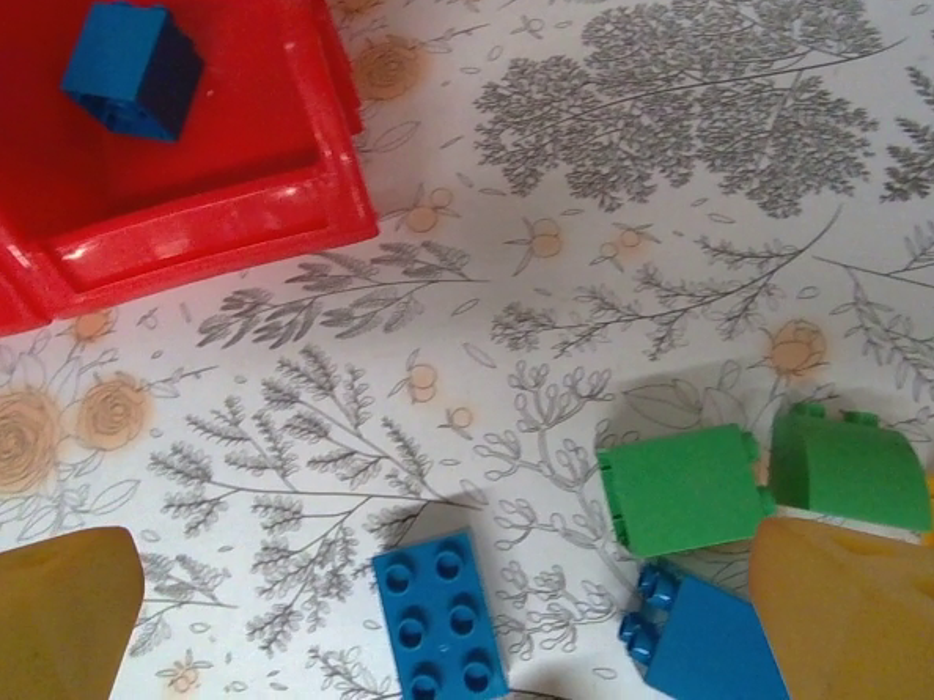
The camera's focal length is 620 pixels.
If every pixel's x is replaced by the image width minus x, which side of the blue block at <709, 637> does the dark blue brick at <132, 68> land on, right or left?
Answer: right
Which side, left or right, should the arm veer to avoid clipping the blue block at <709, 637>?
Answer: left
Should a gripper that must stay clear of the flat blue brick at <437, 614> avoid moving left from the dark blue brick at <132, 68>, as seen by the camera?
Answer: no
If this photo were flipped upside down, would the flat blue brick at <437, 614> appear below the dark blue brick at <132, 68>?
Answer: no
